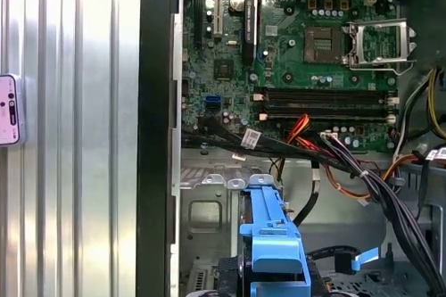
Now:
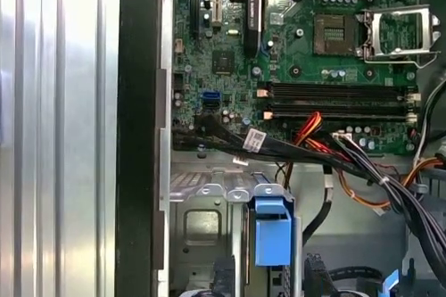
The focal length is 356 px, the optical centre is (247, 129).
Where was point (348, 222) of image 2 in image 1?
[334, 212]
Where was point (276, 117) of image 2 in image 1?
[270, 118]
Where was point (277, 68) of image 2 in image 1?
[272, 74]
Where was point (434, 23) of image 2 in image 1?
[411, 35]
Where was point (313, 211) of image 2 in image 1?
[302, 202]
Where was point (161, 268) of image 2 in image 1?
[173, 242]
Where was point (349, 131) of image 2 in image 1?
[335, 131]
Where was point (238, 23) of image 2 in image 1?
[237, 35]
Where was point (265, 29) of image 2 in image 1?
[260, 42]
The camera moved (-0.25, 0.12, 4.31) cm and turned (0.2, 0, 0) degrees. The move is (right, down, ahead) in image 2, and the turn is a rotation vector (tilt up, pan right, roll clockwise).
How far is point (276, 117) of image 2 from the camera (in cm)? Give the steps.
Match in image 1: (270, 118)
Lens distortion: small
Corrected for the turn = (270, 118) rotated by (-0.2, 0, 0) degrees = (270, 119)
Shift in x = 270 − 276 = -6 px, too small to triangulate
Depth ≈ 33.4 cm
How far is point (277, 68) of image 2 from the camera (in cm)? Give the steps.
Match in image 1: (272, 74)
Lens distortion: small
Corrected for the turn = (272, 74) rotated by (-0.2, 0, 0) degrees = (272, 75)
Shift in y = 75 − 68 = 7 px, too small to triangulate
Depth ≈ 34.8 cm
